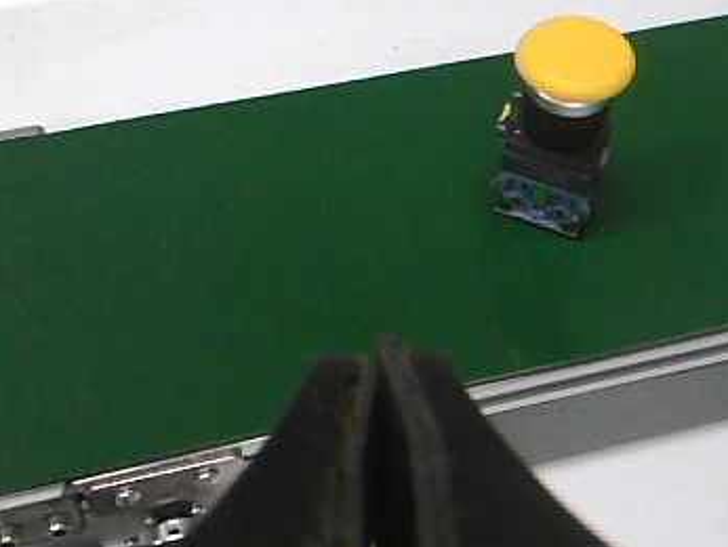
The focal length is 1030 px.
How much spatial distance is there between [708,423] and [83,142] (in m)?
0.269

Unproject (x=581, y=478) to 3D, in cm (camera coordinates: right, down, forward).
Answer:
(8.3, 7.7, 40.3)

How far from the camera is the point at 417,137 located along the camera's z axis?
407 mm

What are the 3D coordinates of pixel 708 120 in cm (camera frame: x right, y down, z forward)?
(13.8, -6.1, 41.4)

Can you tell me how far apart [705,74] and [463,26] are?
6.24 inches

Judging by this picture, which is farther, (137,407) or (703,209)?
(703,209)

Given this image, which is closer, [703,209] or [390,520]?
[390,520]

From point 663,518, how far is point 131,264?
0.711 feet

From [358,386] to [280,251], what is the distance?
27.8 centimetres

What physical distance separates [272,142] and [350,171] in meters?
0.034

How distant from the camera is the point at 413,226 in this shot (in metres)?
0.381

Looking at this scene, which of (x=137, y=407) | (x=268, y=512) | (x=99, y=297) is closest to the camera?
(x=268, y=512)

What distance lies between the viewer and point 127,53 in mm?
534

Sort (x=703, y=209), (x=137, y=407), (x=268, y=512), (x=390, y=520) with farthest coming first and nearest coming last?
(x=703, y=209), (x=137, y=407), (x=390, y=520), (x=268, y=512)

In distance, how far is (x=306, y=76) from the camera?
0.528m

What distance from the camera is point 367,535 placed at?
0.092m

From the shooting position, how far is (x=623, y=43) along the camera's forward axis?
0.326m

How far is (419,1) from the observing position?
1.847 feet

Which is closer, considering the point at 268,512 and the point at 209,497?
the point at 268,512

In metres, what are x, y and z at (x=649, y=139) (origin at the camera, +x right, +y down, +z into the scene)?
(0.113, -0.053, 0.407)

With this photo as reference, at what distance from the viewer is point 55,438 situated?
331 millimetres

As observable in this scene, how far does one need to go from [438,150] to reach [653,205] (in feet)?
0.275

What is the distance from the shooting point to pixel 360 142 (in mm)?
406
